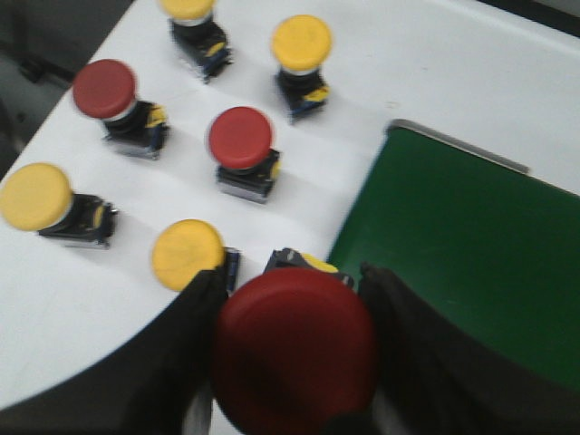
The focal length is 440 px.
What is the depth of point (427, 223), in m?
0.240
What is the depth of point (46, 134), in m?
0.335
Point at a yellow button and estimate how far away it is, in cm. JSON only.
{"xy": [37, 194], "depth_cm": 24.2}
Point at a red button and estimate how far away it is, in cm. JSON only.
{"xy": [103, 86], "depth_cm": 26.2}
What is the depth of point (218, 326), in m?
0.103
